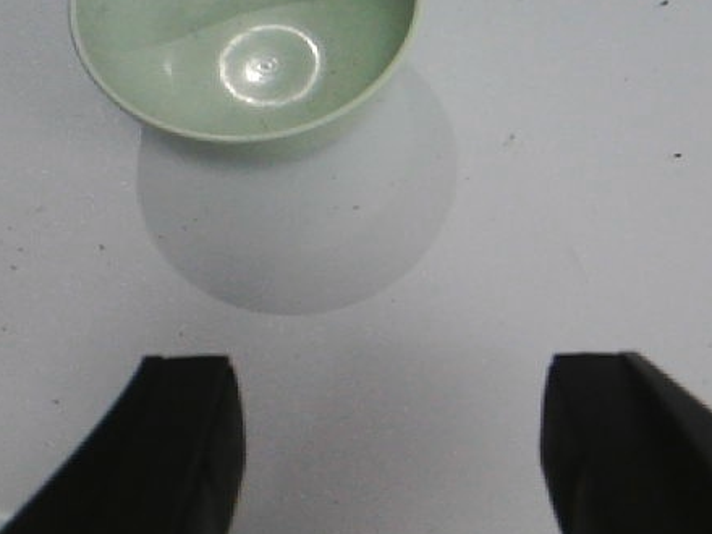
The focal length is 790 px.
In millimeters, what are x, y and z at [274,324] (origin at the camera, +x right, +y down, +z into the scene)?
(-32, 22, 317)

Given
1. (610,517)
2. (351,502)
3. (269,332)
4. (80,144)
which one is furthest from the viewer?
(80,144)

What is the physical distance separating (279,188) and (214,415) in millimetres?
247

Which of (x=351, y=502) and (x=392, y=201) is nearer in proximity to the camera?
(x=351, y=502)

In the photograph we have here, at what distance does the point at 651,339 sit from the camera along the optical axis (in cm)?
31.1

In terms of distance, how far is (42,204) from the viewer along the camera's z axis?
1.102ft

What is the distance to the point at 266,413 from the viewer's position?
0.306 m

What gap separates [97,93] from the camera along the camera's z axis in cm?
35.6

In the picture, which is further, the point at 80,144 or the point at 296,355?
the point at 80,144

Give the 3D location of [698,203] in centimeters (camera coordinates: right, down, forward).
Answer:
(14.3, -2.7, 33.0)

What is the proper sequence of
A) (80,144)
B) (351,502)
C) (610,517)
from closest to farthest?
(610,517), (351,502), (80,144)

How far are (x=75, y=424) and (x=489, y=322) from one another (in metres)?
0.161

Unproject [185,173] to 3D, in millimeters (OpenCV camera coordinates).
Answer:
(-73, -40, 340)

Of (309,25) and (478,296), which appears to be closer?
(478,296)

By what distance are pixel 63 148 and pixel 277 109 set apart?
0.093 metres

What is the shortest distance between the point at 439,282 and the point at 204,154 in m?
0.115

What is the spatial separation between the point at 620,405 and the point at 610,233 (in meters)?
0.244

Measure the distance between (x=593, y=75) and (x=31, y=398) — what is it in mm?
269

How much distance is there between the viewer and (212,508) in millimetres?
93

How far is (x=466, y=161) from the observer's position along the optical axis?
33.9cm

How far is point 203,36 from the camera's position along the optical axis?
0.366 metres

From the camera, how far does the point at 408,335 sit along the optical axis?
1.032 ft

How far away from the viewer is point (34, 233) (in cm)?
33.2
